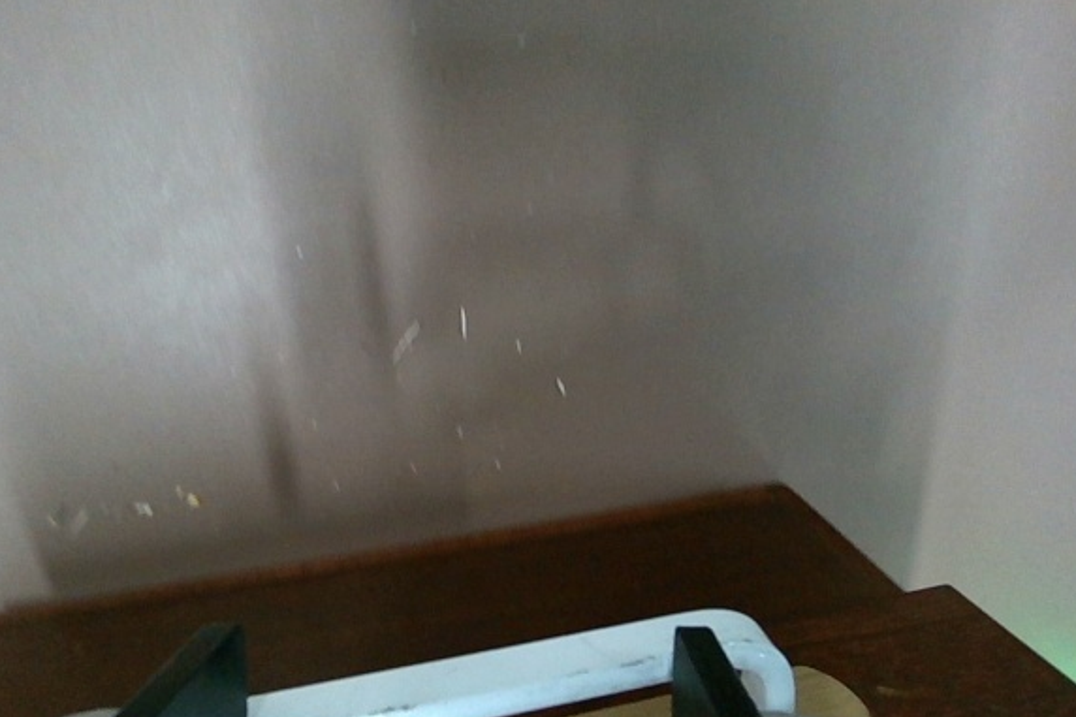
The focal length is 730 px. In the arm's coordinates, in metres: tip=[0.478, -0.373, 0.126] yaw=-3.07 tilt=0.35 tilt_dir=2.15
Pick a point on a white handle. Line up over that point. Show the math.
White handle: at (484, 689)
Spot straight below the gripper: (419, 412)
Offset right in the picture ≈ 0.006 m
Offset up in the picture ≈ -0.013 m
Picture right, in the arm's axes = (cos(yaw), sin(yaw)) = (cos(-3.07), sin(-3.07)) = (-0.997, -0.072)
Picture up, in the arm's axes = (-sin(yaw), cos(yaw)) = (0.072, -0.997)
Move = offset right × picture right + offset up × picture up = 0.006 × (-0.997, -0.072) + (-0.013) × (0.072, -0.997) = (-0.007, 0.013) m
Target = tip + move = (0.478, -0.373) + (-0.007, 0.013) = (0.471, -0.360) m
Distance to move = √((-0.007)² + 0.013²) = 0.015 m
Lined up before moving (within 0.02 m)? 0.015 < 0.02, so yes
